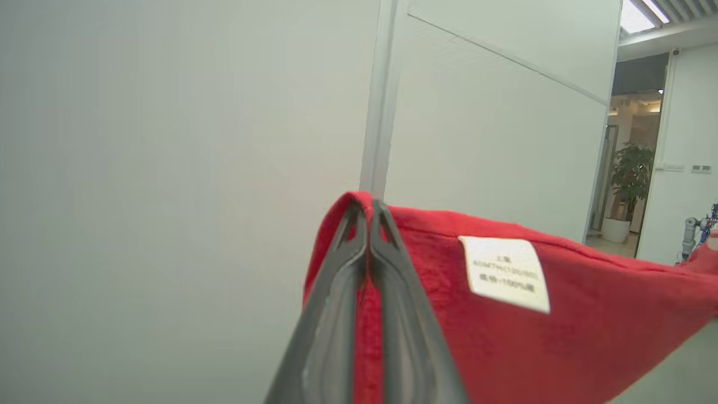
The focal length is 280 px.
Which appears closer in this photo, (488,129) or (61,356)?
(61,356)

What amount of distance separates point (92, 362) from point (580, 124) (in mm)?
1279

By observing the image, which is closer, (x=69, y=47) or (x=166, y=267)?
(x=69, y=47)

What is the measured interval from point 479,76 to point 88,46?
72.7 centimetres

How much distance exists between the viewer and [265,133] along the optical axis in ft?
1.558

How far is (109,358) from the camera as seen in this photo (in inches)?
16.64

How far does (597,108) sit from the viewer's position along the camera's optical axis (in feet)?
2.765

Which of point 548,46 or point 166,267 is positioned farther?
point 548,46

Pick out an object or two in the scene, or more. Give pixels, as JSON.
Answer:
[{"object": "red garment", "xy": [561, 337]}, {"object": "doorway", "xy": [634, 157]}]

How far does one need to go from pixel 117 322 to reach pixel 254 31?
52.2 cm

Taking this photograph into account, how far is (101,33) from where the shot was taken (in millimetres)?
354

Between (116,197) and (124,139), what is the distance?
0.087 m

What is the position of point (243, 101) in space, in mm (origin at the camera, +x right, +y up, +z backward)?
(-188, 152, -450)

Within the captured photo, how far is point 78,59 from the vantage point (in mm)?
347

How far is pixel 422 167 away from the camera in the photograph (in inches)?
23.91

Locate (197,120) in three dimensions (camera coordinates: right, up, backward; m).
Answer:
(-0.250, 0.114, -0.426)

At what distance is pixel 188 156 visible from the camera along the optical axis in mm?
431

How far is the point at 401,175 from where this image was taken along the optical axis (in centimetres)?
58.6
